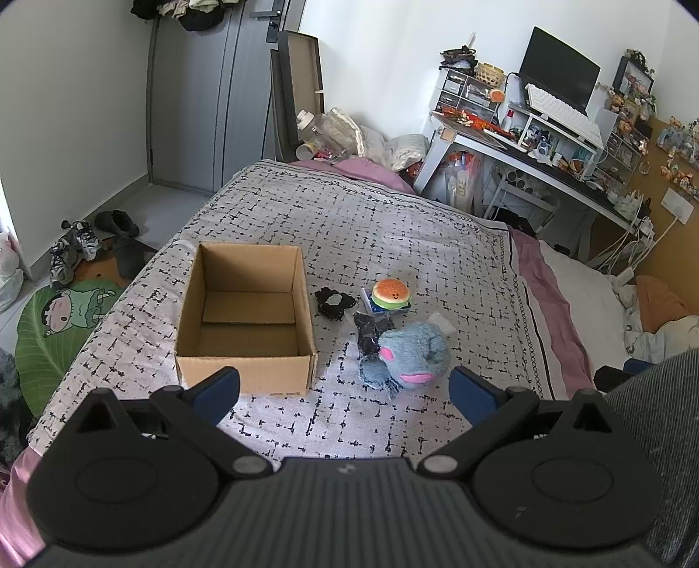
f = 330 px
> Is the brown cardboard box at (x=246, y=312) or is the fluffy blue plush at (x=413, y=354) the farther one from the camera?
The brown cardboard box.
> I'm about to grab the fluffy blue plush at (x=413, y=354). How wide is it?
Around 124mm.
